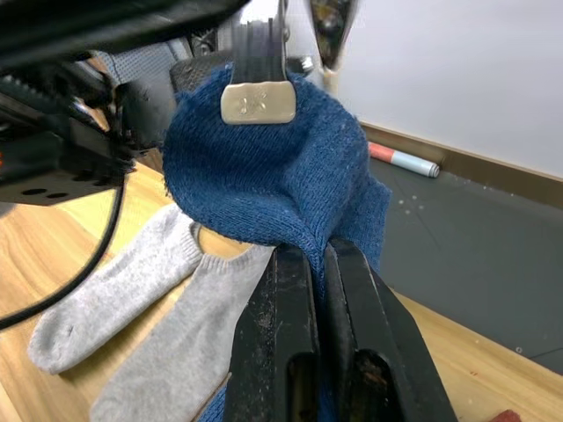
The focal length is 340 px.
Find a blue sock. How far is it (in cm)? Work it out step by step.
Location: (272, 180)
Endpoints: (179, 106), (383, 230)
Size in the image = √((383 - 179)² + (230 - 106)²) = 239 px
Actual size ≈ 8.1 cm
Depth = focal length · actual size / size in the image = 340 · 8.1 / 239 = 11.5 cm
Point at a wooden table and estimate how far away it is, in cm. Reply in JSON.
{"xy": [53, 256], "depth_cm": 39.0}
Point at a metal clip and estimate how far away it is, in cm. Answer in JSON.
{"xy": [258, 92], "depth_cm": 10.4}
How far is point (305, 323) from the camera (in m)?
0.06
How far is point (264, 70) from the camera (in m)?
0.10
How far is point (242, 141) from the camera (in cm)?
10.8
